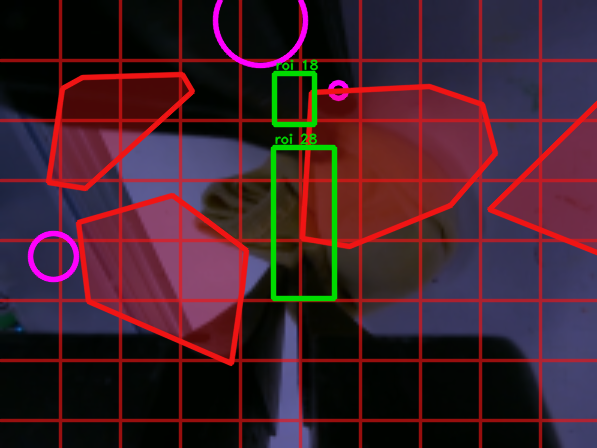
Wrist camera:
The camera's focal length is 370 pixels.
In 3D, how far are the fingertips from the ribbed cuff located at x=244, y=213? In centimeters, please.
about 3.3 centimeters
